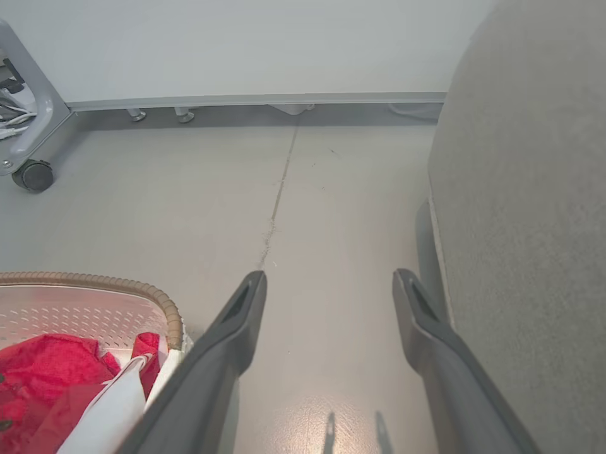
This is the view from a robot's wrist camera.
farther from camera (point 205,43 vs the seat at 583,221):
Point 205,43.
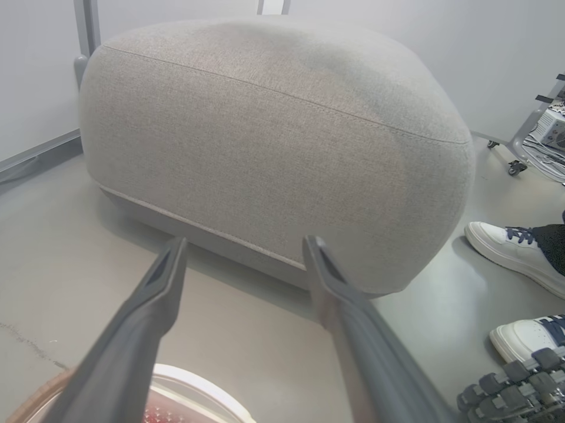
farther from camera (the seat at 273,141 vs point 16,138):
Point 16,138.
